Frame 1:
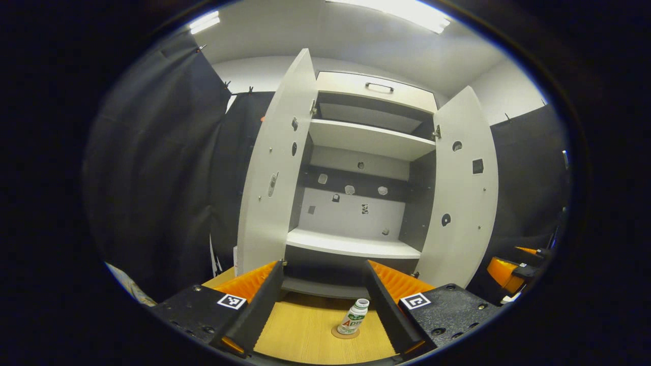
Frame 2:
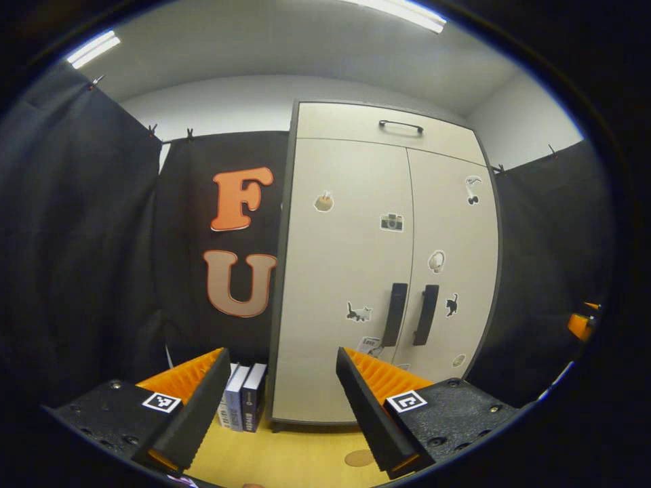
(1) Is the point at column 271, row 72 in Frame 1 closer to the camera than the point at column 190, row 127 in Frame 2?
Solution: No.
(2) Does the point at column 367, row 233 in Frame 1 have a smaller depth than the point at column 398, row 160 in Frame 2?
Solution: No.
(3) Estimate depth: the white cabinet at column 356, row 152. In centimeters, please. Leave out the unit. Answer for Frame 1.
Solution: 77.4
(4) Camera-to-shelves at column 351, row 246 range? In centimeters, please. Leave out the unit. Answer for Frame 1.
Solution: 50.9
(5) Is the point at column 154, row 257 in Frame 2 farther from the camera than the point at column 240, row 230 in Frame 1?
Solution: Yes.
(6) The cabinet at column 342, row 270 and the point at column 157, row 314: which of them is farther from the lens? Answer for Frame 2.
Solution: point at column 157, row 314
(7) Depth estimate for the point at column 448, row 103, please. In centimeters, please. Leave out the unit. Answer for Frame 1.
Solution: 37.6
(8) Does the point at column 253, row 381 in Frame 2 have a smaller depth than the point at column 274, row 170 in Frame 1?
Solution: No.
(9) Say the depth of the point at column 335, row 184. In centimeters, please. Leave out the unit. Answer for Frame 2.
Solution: 46.0
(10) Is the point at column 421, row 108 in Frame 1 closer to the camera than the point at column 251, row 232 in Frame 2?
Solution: Yes.
